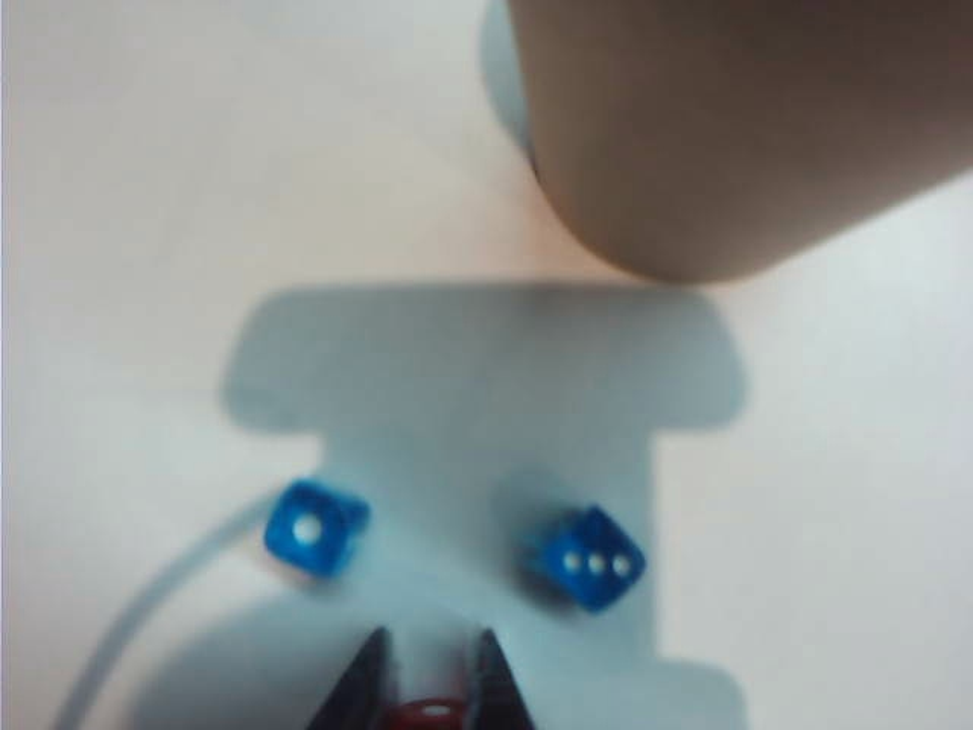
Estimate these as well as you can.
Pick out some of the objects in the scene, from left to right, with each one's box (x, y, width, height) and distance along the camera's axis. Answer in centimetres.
1. blue die: [265, 479, 104, 97]; 10.0 cm
2. brown paper cup: [509, 0, 464, 281]; 6.1 cm
3. blue die: [535, 506, 111, 105]; 10.0 cm

